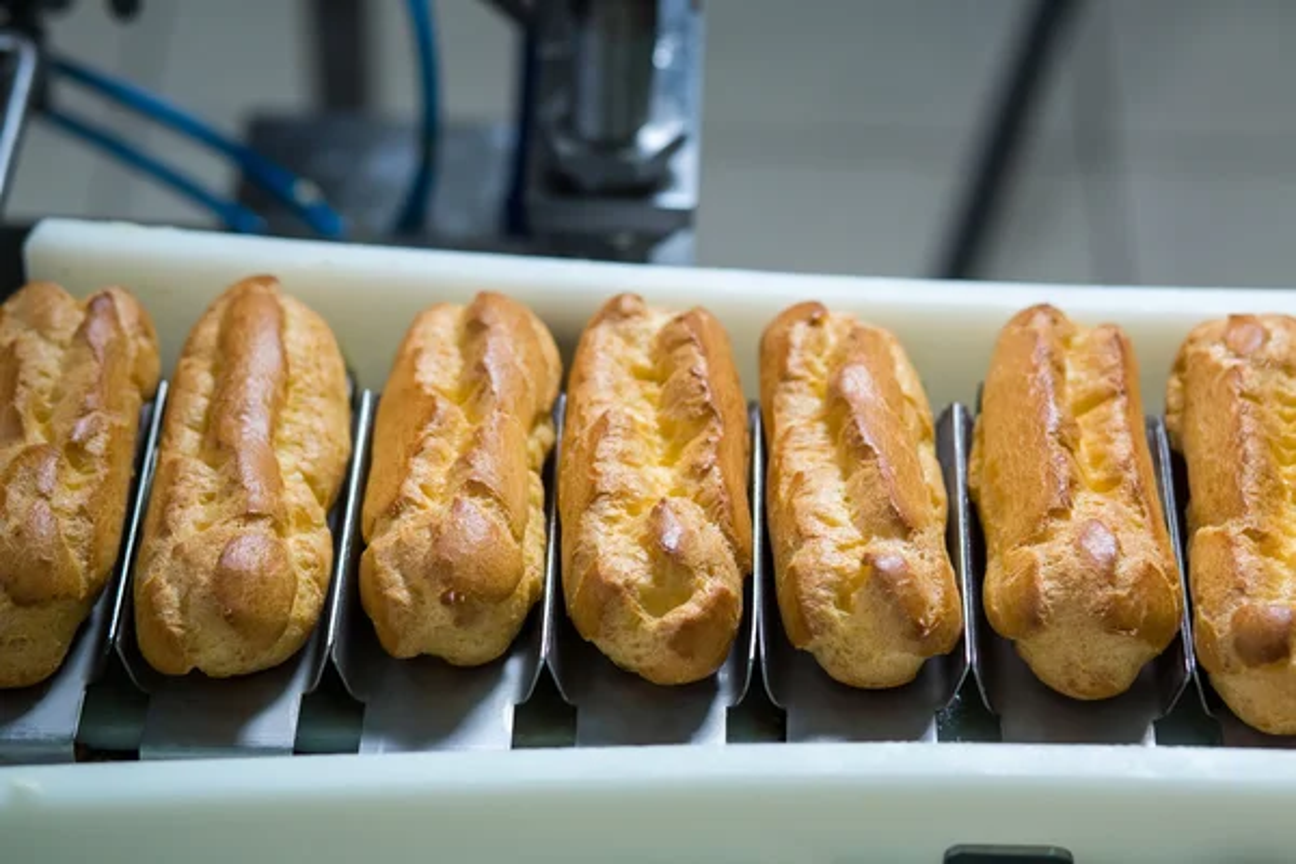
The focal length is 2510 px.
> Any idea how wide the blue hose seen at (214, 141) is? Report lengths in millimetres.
7 mm
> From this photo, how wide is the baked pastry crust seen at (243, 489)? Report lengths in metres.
0.052 m
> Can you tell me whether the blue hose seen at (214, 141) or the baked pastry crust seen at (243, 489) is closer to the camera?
the baked pastry crust
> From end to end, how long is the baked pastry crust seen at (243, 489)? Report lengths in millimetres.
116 mm
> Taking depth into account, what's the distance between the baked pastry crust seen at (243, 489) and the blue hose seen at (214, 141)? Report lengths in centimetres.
34.8 cm
